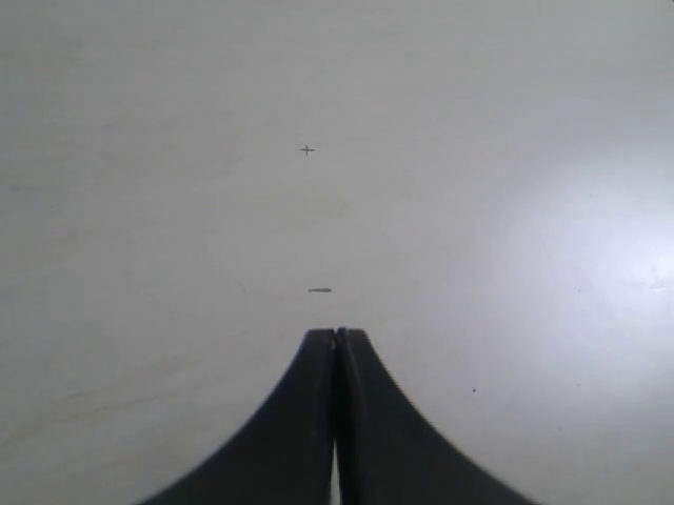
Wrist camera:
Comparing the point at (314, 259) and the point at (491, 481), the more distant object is the point at (314, 259).
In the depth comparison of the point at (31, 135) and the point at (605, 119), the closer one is the point at (31, 135).
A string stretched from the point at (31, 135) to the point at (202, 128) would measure 10 cm.
